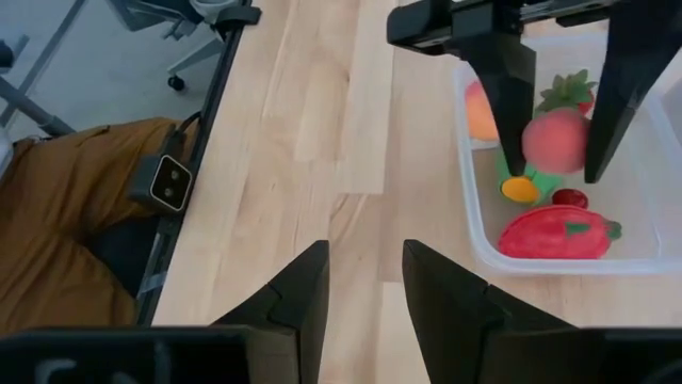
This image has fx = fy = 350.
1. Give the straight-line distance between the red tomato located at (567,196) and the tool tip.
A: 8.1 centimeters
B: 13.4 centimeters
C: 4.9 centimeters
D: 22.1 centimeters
D
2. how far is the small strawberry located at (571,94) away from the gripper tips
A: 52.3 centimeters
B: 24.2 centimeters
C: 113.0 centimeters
B
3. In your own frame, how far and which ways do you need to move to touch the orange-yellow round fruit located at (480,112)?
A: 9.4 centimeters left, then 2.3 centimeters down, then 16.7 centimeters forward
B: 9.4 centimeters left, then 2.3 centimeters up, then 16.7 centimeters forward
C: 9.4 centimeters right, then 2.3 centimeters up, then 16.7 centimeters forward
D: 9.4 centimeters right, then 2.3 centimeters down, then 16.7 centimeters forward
C
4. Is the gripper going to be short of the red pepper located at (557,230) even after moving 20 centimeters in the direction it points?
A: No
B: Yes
A
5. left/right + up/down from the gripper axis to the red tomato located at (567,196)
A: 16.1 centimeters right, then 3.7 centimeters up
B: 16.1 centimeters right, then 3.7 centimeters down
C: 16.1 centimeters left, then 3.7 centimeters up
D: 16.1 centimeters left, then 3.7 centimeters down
B
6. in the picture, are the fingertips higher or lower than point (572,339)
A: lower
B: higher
B
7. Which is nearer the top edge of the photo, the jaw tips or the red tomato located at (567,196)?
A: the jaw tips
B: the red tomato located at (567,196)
B
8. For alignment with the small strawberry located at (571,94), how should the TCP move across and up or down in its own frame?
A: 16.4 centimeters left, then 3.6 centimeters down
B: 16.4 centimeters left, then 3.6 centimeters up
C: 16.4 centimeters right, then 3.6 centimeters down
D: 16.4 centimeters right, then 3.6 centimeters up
D
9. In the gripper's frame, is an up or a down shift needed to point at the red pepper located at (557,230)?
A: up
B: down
B
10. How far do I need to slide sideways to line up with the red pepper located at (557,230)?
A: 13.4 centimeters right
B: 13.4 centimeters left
A
